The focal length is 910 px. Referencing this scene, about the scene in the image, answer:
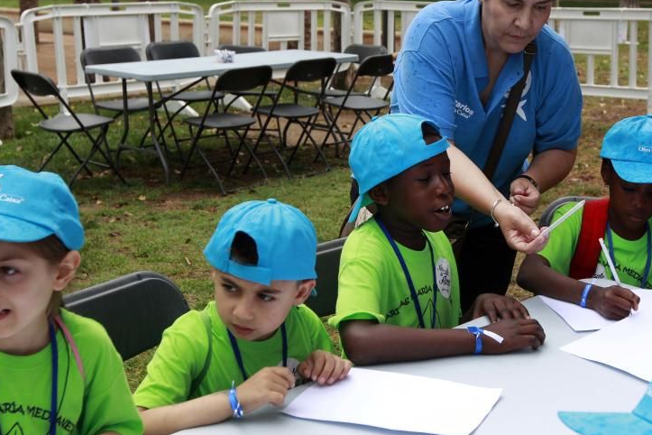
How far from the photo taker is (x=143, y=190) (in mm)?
7461

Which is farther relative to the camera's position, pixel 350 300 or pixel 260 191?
pixel 260 191

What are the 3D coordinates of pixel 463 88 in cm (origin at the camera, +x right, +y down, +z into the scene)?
(42, -40, 279)

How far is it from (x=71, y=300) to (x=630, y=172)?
1627 millimetres

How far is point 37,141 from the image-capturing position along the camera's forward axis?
29.5 ft

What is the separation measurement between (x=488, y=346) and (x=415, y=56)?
0.95 metres

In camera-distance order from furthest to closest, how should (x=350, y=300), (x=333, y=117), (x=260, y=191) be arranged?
(x=333, y=117)
(x=260, y=191)
(x=350, y=300)

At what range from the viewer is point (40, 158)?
8.24 metres

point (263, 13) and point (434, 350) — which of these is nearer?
point (434, 350)

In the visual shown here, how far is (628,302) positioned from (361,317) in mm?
813

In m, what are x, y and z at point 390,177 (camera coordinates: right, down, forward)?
(0.16, -0.10, 2.34)

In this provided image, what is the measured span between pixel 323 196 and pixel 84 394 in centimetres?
559

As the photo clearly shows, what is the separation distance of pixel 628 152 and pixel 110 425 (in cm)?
175

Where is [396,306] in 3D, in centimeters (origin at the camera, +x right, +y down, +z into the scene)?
(19, 24, 241)

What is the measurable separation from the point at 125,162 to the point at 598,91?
197 inches

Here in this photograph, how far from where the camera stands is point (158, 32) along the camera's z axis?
35.1 feet

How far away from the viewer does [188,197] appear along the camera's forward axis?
7.36 m

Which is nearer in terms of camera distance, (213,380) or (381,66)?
(213,380)

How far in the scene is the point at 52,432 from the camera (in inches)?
69.7

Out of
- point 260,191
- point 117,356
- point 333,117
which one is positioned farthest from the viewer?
point 333,117

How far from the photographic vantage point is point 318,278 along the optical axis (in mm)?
2701

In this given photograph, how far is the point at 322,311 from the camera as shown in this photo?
2835mm

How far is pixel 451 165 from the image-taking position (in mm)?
2612
